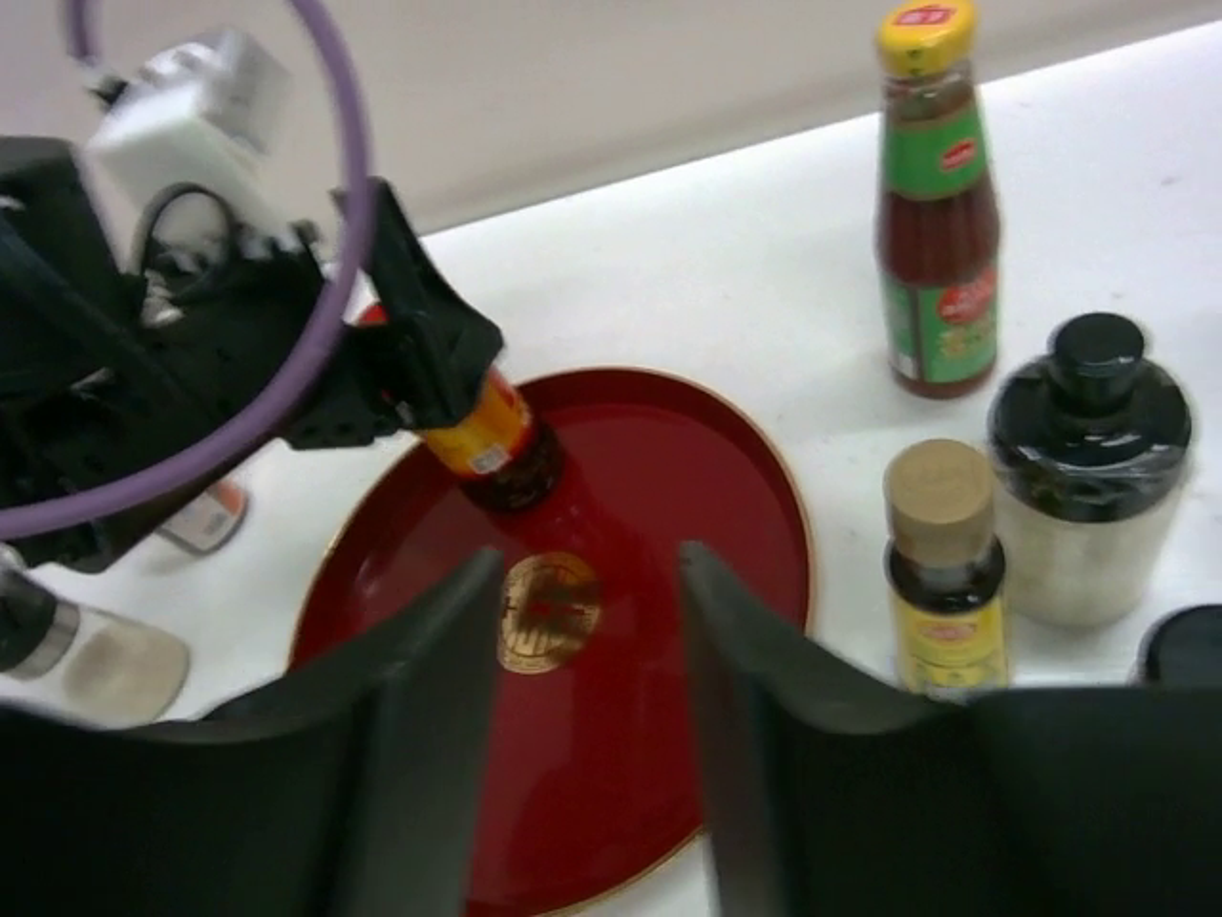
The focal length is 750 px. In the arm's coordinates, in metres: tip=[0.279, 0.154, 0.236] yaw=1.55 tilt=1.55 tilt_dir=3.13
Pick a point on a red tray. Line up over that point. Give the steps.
Red tray: at (592, 793)
Going straight down, the gripper lands at: (809, 817)
Offset right in the picture ≈ -0.094 m
Offset up in the picture ≈ 0.019 m
Picture right, in the arm's axes = (cos(yaw), sin(yaw)) = (cos(1.55), sin(1.55)) = (0.021, 1.000)
Picture up, in the arm's axes = (-sin(yaw), cos(yaw)) = (-1.000, 0.021)
Move = offset right × picture right + offset up × picture up = -0.094 × (0.021, 1.000) + 0.019 × (-1.000, 0.021) = (-0.021, -0.094) m
Target = tip + move = (0.279, 0.154) + (-0.021, -0.094) = (0.258, 0.060) m
Length of the move = √((-0.021)² + (-0.094)²) = 0.096 m
Lined up before moving (within 0.02 m)? 0.096 ≥ 0.02, so no
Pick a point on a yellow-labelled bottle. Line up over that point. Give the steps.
Yellow-labelled bottle: at (944, 553)
Going straight down, the gripper lands at: (809, 817)
Offset right in the picture ≈ 0.070 m
Offset up in the picture ≈ 0.032 m
Picture right, in the arm's axes = (cos(yaw), sin(yaw)) = (cos(1.55), sin(1.55)) = (0.021, 1.000)
Picture up, in the arm's axes = (-sin(yaw), cos(yaw)) = (-1.000, 0.021)
Move = offset right × picture right + offset up × picture up = 0.070 × (0.021, 1.000) + 0.032 × (-1.000, 0.021) = (-0.031, 0.071) m
Target = tip + move = (0.279, 0.154) + (-0.031, 0.071) = (0.248, 0.225) m
Length of the move = √((-0.031)² + 0.071²) = 0.077 m
Lined up before moving (within 0.02 m)? 0.077 ≥ 0.02, so no
